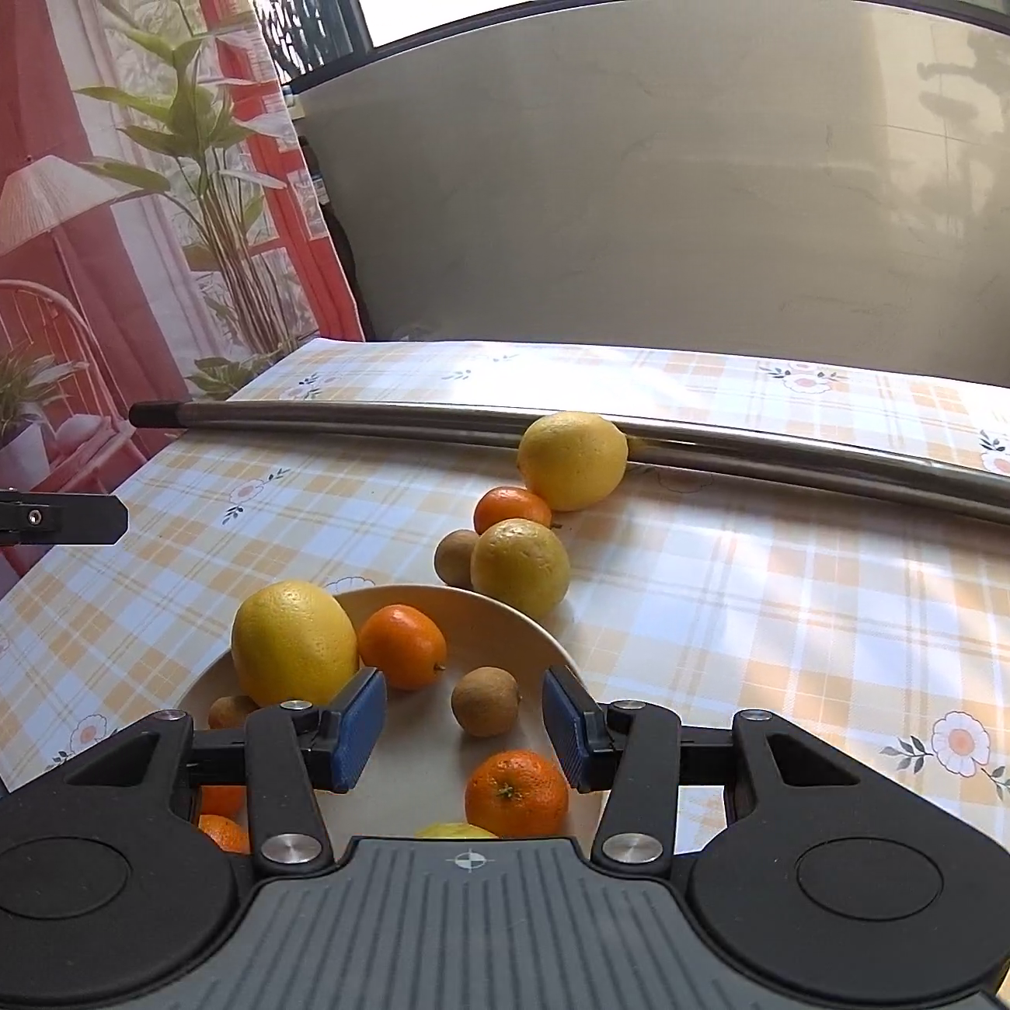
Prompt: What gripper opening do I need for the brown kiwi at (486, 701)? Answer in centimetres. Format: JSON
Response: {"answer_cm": 2.8}

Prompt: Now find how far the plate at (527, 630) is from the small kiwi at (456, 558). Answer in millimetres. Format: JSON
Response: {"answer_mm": 68}

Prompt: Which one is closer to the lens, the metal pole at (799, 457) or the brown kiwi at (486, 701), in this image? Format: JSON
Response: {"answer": "brown kiwi"}

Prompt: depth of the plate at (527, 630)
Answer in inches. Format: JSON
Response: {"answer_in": 9.4}

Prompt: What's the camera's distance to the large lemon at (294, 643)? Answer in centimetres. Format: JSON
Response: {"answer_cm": 22.7}

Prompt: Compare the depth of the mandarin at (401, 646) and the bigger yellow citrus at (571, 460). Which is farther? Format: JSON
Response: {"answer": "bigger yellow citrus"}

